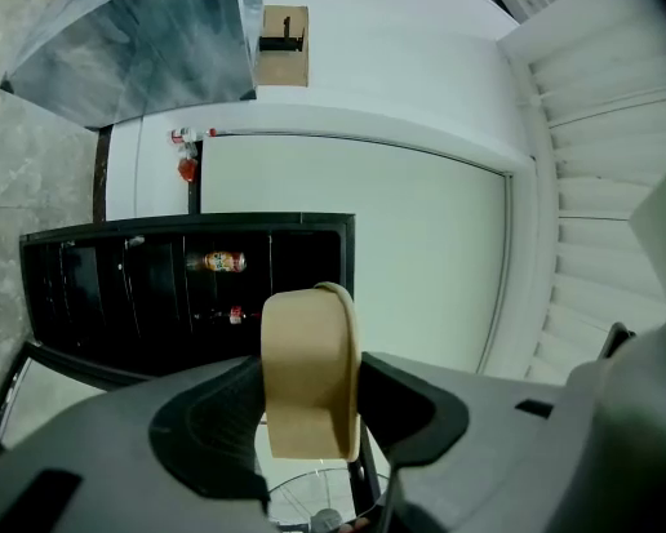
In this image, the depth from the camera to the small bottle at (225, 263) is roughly 51.6 cm.
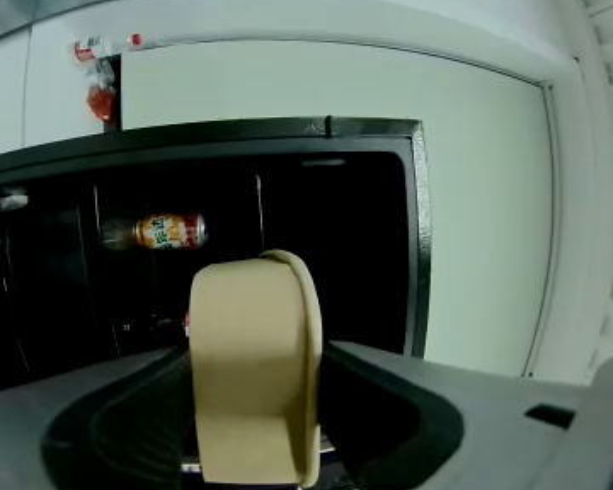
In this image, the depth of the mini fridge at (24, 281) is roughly 38.1 cm.
